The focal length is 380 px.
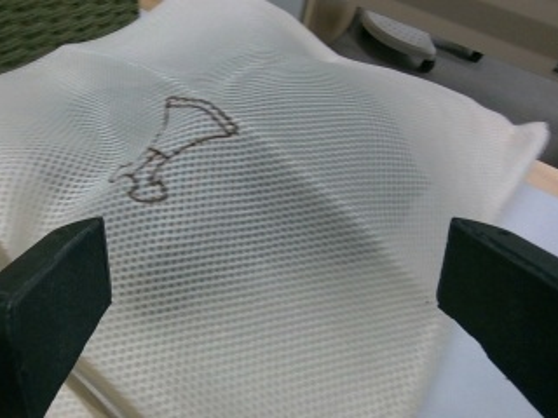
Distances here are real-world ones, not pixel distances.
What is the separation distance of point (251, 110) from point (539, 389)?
0.641ft

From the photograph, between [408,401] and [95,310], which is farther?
[408,401]

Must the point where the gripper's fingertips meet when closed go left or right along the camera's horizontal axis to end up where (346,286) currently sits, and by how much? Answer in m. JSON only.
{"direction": "right", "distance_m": 0.039}

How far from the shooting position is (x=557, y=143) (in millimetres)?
1592

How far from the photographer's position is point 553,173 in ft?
1.324

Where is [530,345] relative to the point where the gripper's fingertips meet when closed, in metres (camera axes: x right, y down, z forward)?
(0.050, 0.019, -0.037)

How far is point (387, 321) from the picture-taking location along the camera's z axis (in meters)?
0.209

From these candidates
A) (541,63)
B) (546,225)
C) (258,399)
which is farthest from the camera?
(541,63)

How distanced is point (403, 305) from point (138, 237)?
0.146 m

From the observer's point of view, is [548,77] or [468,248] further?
[548,77]

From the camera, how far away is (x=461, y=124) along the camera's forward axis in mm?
319

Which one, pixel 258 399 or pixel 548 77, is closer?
pixel 258 399

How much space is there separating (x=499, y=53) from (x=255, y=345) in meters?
1.387

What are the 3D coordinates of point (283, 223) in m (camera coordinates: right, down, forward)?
(0.002, 0.008, 0.212)

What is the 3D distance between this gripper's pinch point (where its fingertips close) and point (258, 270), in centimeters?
9.8

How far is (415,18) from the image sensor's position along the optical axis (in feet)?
4.294

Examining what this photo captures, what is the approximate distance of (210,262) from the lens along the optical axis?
19.5 centimetres

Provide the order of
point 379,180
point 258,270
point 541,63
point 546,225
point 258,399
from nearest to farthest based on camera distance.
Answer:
point 258,399, point 258,270, point 379,180, point 546,225, point 541,63

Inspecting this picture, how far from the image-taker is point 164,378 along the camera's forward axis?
6.85 inches

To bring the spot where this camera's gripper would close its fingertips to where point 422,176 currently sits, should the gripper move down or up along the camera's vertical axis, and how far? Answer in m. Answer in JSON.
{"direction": "up", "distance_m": 0.028}

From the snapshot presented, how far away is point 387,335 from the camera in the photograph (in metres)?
0.207

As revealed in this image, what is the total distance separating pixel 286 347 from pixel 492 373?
12.9cm

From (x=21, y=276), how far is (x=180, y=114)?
0.586ft

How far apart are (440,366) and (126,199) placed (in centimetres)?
20.2

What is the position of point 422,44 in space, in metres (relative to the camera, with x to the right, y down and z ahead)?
(0.630, -0.729, 1.737)

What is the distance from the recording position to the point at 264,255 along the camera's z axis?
0.684ft

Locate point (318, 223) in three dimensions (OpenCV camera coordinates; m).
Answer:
(0.022, 0.008, 0.218)
